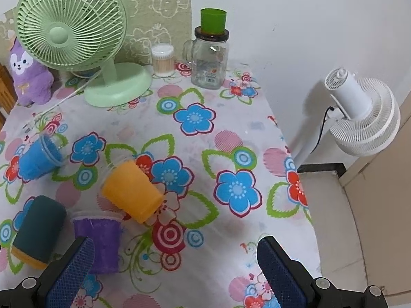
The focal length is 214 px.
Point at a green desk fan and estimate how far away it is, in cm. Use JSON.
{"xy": [73, 33], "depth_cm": 24.9}
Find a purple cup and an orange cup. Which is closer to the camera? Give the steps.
Purple cup: at (99, 240), depth ≈ 24.4 cm
Orange cup: at (132, 190), depth ≈ 28.2 cm
Depths: 24.4 < 28.2
Closer to the camera: purple cup
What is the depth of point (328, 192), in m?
1.09
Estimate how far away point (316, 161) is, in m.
1.07
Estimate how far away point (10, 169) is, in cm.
37.8
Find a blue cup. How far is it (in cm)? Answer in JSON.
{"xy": [39, 159], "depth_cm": 31.9}
